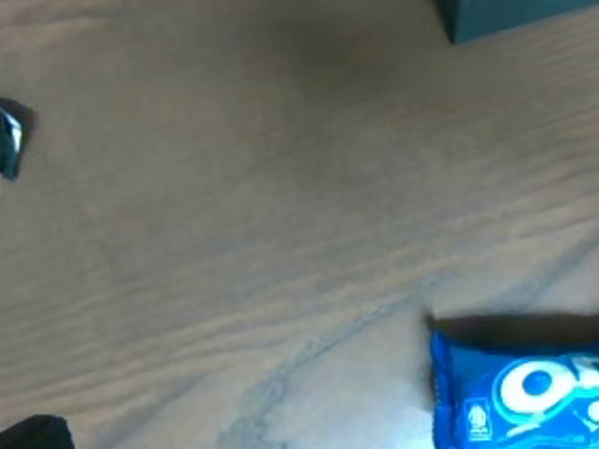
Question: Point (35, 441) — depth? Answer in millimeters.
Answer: 92 mm.

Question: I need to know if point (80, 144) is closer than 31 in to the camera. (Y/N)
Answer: Y.

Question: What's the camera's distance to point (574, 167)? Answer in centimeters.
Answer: 31.3 cm.

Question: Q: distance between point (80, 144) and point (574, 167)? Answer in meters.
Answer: 0.238 m.

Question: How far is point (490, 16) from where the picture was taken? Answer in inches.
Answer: 11.7 in.

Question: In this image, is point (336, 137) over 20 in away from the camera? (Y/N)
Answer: N.

